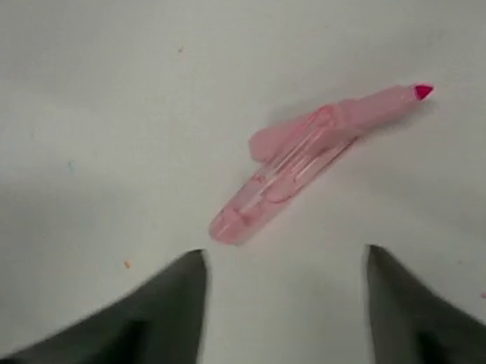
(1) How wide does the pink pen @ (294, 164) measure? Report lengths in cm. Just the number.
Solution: 2.0
